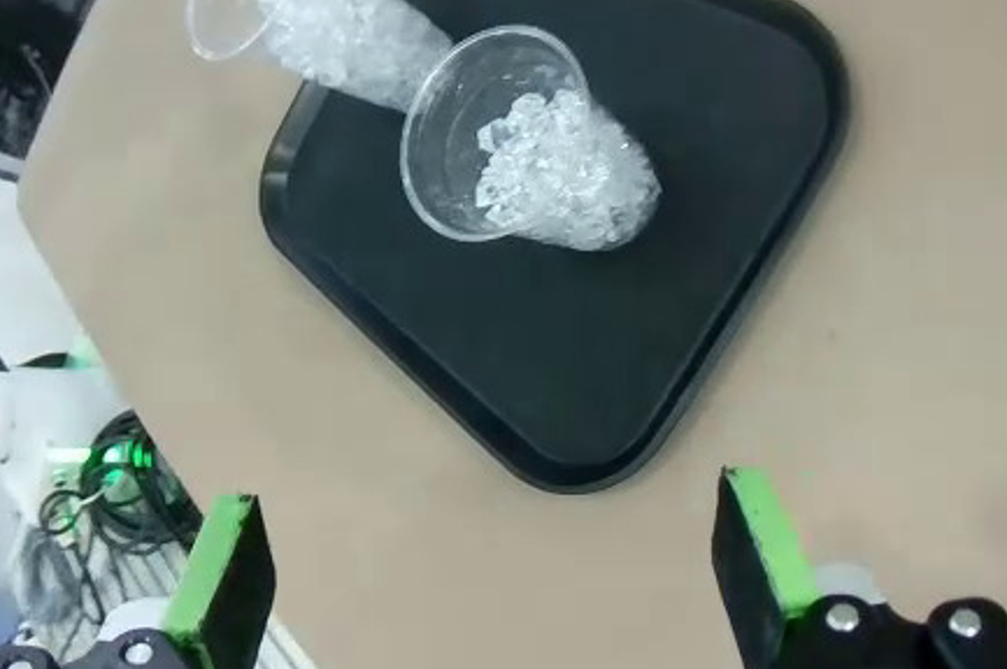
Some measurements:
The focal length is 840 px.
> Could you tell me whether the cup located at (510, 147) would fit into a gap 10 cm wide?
Yes
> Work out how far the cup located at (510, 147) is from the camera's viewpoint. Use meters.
0.366 m
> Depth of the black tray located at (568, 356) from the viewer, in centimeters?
41.0 cm
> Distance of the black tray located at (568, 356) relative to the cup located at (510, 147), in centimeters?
11.4 cm
